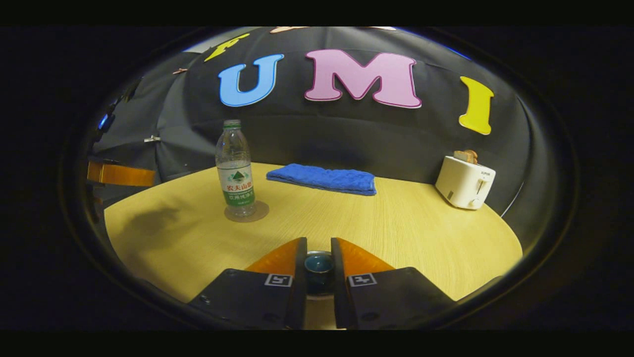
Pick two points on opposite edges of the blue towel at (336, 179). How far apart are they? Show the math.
Actual size ~ 34.3 cm
Edge pixels: (271, 171), (374, 184)
Apparent size = sqrt((374 - 271)**2 + (184 - 171)**2) = 104 px
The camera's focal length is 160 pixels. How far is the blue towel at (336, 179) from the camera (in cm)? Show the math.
Depth = focal length * actual size / apparent size = 160 * 34.3 / 104 = 52.8 cm
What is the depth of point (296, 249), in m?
0.12
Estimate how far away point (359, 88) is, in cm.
42.1
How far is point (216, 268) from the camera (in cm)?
15.4
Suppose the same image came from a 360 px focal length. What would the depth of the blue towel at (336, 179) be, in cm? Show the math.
Depth = focal length * actual size / apparent size = 360 * 34.3 / 104 = 118.7 cm
